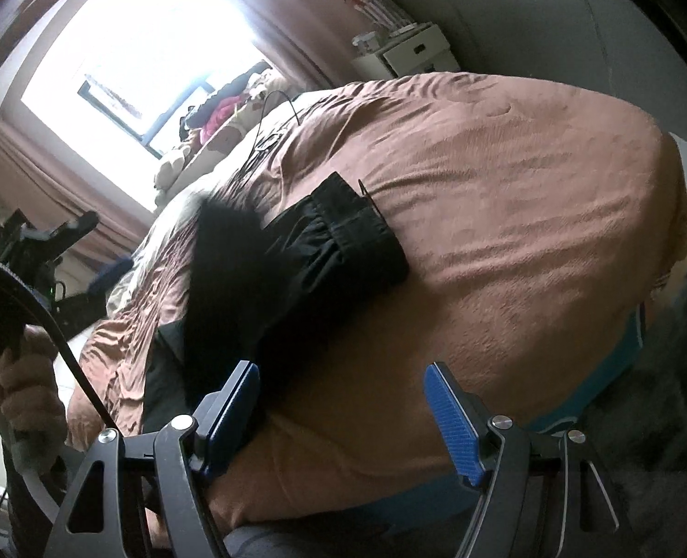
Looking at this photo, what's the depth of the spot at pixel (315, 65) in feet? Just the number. 4.8
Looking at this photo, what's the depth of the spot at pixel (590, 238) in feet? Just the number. 0.5
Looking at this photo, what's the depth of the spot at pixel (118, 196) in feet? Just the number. 4.6
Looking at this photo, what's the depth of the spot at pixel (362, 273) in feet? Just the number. 0.8
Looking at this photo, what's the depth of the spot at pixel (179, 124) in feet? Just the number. 6.2
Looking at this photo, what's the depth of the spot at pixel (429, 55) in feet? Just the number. 4.0
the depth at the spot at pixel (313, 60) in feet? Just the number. 4.7
